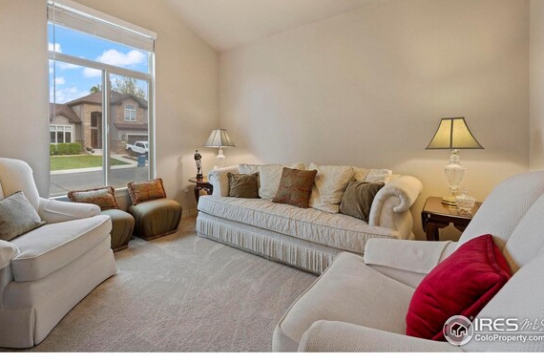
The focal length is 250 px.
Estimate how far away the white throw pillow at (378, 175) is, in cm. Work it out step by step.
Opposite edges: (366, 174), (391, 176)
Real span ≈ 25.3 cm
Span in pixels = √((391 − 366)² + (176 − 174)²) = 25 px
Depth = focal length × real span / span in pixels = 250 × 25.3 / 25 = 253.0 cm
